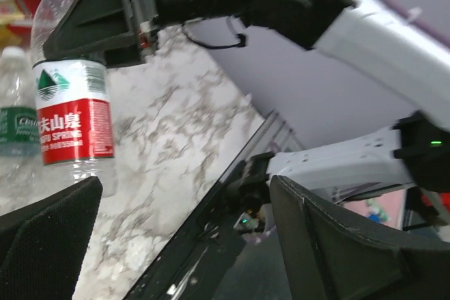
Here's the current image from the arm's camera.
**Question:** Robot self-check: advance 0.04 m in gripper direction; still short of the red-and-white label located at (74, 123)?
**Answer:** yes

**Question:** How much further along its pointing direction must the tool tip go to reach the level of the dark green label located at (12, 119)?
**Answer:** 20.0 cm

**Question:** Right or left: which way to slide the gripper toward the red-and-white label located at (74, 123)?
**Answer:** left

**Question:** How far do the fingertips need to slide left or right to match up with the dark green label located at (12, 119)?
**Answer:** left: 24.3 cm

